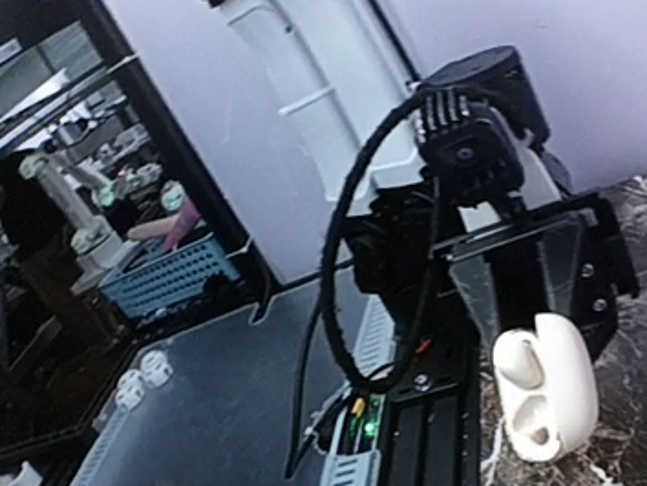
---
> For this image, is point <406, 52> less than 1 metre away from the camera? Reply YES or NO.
YES
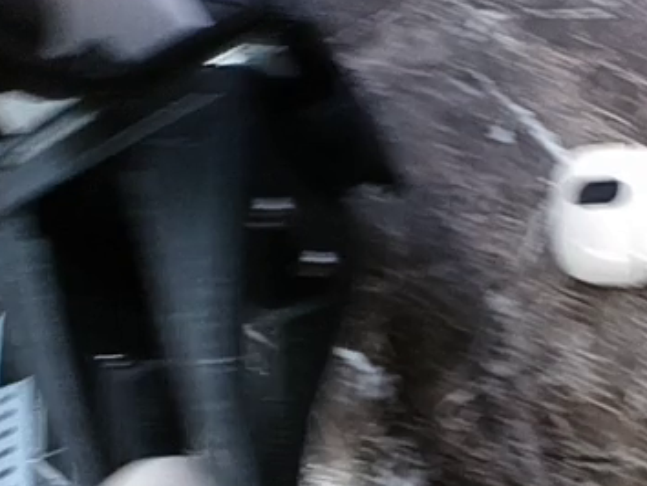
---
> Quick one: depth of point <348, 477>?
0.201 metres
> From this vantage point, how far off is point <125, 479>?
0.092 metres
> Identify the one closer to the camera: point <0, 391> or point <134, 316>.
point <134, 316>
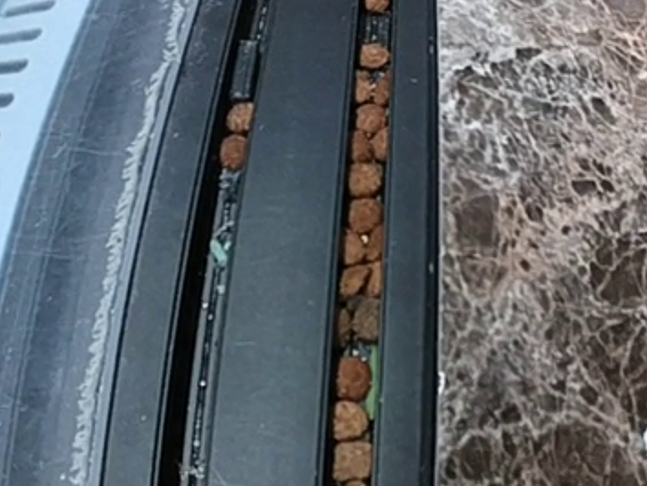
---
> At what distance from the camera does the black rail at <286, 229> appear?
0.124 metres
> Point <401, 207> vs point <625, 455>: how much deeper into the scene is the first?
0.024 metres
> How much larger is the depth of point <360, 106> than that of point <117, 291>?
0.023 metres
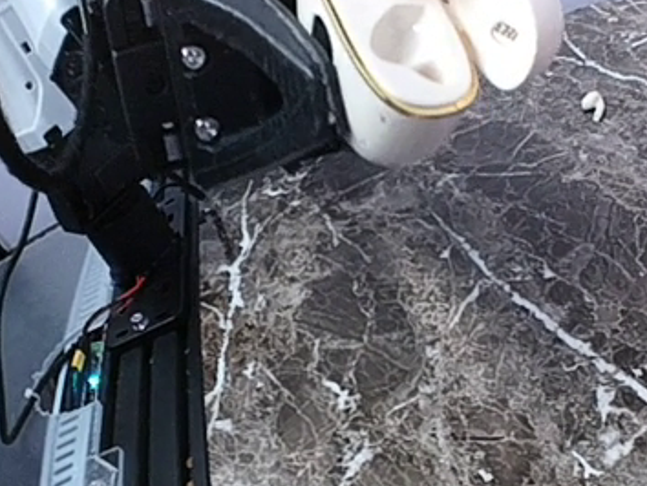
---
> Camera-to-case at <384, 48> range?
0.110 metres
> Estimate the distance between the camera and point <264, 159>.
0.152 metres
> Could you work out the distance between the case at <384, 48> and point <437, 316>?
0.258 metres
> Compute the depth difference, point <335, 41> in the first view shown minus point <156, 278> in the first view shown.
-0.580 metres
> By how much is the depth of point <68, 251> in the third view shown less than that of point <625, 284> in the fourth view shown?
0.191 metres
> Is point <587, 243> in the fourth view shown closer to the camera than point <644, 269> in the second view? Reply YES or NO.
NO
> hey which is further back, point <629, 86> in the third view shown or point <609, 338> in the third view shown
point <629, 86> in the third view shown
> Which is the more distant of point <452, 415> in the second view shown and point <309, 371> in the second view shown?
point <452, 415> in the second view shown
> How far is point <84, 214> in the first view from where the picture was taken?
1.267 metres
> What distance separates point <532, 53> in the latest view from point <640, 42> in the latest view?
0.522 metres
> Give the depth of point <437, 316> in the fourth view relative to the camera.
0.350 metres
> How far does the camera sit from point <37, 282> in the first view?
3.207 metres
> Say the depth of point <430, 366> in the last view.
0.324 metres
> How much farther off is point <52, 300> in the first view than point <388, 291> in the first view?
2.722 metres
